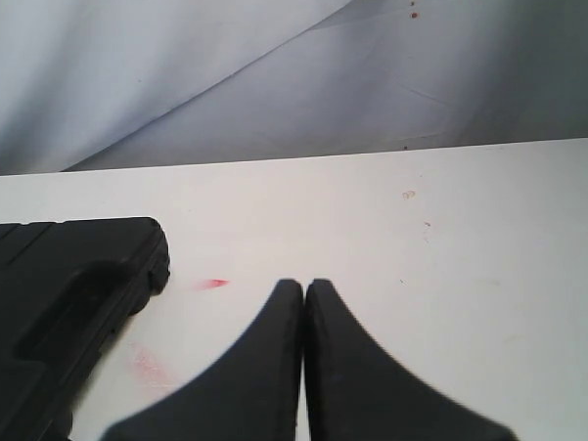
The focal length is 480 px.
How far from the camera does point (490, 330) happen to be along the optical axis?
0.377 metres

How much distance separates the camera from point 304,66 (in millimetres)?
899

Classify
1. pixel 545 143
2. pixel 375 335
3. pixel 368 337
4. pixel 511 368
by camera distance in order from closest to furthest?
pixel 368 337, pixel 511 368, pixel 375 335, pixel 545 143

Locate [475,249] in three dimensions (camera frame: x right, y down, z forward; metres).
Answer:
(0.175, 0.028, 0.466)

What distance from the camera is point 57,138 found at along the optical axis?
1019 mm

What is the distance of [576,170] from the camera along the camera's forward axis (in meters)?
0.574

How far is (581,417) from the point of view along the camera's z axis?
1.011ft

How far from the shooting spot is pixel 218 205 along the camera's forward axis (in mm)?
604

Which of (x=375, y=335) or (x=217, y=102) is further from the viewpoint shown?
(x=217, y=102)

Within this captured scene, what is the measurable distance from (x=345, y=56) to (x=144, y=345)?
66.2 centimetres

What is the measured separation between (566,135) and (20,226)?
93.1 cm

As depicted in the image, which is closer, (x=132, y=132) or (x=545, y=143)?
(x=545, y=143)

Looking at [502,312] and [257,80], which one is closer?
[502,312]

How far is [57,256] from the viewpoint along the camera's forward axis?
436 millimetres

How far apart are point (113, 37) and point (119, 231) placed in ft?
1.919

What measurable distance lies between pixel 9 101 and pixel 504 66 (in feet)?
3.147

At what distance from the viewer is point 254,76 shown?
0.918m

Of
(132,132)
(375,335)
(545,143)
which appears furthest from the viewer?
(132,132)

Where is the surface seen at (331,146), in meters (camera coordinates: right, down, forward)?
(0.076, -0.153, 0.984)

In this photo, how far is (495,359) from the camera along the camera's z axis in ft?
1.160

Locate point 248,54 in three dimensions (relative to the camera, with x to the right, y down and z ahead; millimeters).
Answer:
(-84, -312, 897)

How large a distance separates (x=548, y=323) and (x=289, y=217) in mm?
284

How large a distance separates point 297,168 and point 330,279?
25.2cm
